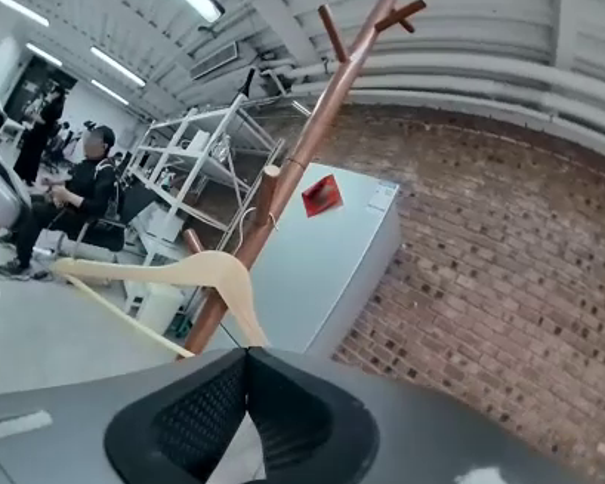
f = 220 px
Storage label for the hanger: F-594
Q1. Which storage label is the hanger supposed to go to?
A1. The hanger should go to F-594.

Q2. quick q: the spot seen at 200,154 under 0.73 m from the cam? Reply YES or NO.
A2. NO

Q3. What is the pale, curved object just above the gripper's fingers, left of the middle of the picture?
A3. It is a wooden clothes hanger.

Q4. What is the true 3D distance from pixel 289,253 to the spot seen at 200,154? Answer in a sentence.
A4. Between pixel 289,253 and the spot seen at 200,154, the distance is 1.18 m.

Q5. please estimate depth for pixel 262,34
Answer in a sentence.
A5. The depth of pixel 262,34 is 1.84 m.

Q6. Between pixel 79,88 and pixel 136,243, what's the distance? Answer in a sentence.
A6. The straight-line distance between pixel 79,88 and pixel 136,243 is 4.73 m.

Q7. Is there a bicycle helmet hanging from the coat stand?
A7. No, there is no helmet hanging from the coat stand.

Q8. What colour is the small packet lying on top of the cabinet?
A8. The small packet is red.

